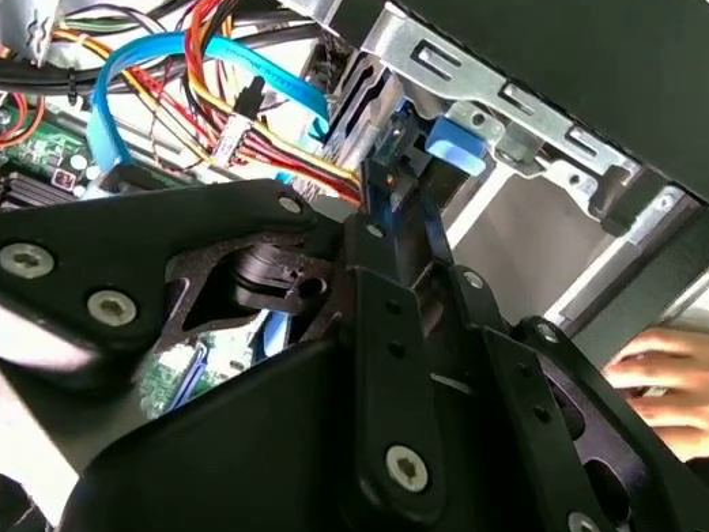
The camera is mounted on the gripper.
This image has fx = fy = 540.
Q1. farther from camera: the spot at pixel (622, 157) than the spot at pixel (686, 472)? Write 1 for yes and 0 for no.
A1. 1

Q2. Estimate the distance that separates the spot at pixel (685, 272) and the spot at pixel (622, 157). Use centimetres. Number only.
A2. 4.4

Q3. Okay, the spot at pixel (685, 272) versus the spot at pixel (677, 376): which one's closer to the camera?
A3. spot at pixel (685, 272)

Q4. Between the spot at pixel (662, 377) and the spot at pixel (105, 327), what's closest to the camera?
A4. spot at pixel (105, 327)

Q5. I need to know: is the spot at pixel (165, 270) over 4 cm from the camera? Write 1 for yes and 0 for no.
A5. 1

